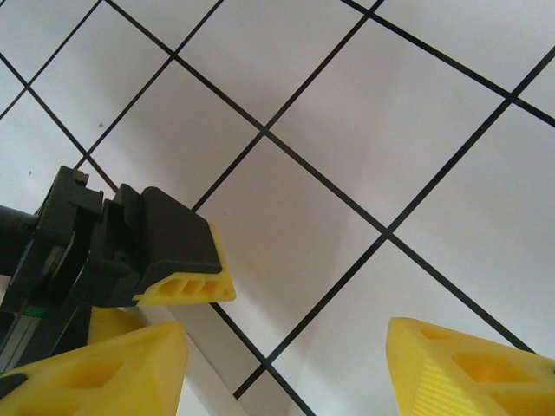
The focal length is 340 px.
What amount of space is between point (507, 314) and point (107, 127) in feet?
0.93

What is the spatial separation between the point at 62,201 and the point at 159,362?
0.08 metres

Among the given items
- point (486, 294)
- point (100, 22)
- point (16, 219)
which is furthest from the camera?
point (100, 22)

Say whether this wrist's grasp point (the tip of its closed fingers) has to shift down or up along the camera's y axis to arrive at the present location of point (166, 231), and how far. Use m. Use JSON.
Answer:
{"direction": "up", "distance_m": 0.026}

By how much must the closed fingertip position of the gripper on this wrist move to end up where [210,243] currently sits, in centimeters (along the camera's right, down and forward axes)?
(-3.4, -1.9, 7.1)

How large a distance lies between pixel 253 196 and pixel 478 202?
0.414 feet

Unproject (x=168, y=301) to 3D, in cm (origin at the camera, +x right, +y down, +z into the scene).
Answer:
(-4.8, 4.0, 15.2)

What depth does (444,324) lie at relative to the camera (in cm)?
17.4

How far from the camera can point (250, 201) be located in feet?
0.71

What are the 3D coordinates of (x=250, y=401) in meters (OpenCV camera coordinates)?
(-0.015, 0.107, 0.192)

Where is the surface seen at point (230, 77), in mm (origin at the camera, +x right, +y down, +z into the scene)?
(-33, -93, 237)

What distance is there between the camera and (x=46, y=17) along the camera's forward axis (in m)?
0.30

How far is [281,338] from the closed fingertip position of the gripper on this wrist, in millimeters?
108

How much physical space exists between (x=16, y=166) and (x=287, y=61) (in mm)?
234

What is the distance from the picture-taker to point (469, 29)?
19.8cm

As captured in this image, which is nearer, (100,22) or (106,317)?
(106,317)

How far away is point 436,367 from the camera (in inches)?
2.56

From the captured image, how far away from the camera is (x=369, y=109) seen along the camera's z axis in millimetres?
206

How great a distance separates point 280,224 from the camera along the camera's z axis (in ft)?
0.68

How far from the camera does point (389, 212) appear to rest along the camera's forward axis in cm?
19.1

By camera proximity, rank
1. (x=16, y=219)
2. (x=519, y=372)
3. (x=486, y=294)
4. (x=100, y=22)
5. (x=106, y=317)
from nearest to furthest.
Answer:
(x=519, y=372) < (x=16, y=219) < (x=486, y=294) < (x=106, y=317) < (x=100, y=22)

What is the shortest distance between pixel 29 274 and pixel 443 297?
18.3cm

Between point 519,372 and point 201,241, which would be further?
point 201,241

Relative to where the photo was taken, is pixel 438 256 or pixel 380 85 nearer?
pixel 438 256

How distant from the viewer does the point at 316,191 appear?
205 mm

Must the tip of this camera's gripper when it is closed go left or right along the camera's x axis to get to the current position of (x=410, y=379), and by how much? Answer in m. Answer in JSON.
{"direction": "right", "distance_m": 0.028}

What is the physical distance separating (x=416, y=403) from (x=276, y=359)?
0.426 ft
